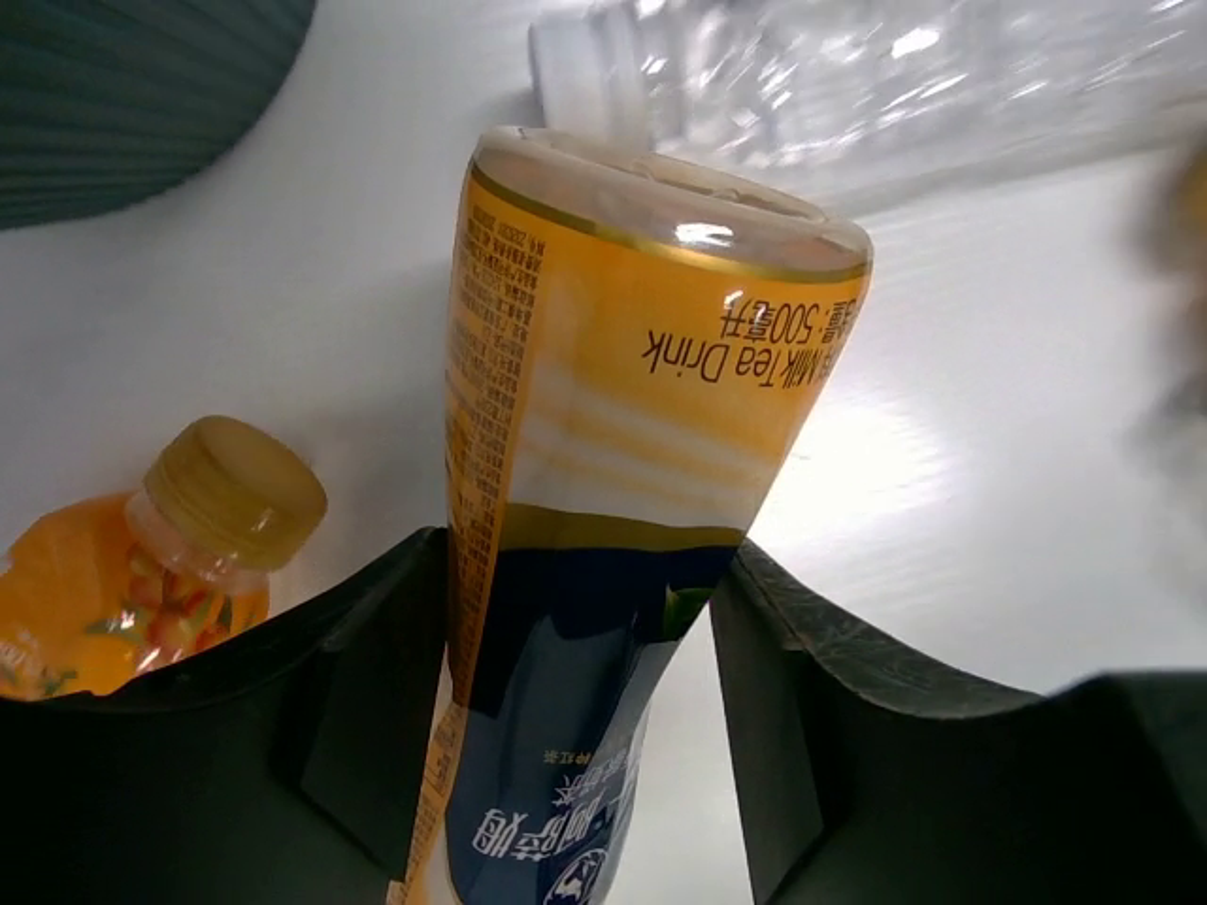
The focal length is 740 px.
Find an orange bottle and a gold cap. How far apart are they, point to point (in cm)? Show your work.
Orange bottle: at (119, 585), depth ≈ 16.7 cm
Gold cap: at (232, 489), depth ≈ 17.3 cm
Gap across the image ≈ 3.2 cm
Depth gap = 17.3 - 16.7 = 0.6 cm
Straight-line distance = √(gap across the image² + depth gap²) = √(3.2² + 0.6²) = 3.3 cm
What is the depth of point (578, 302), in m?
0.09
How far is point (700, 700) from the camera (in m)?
0.25
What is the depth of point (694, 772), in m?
0.26
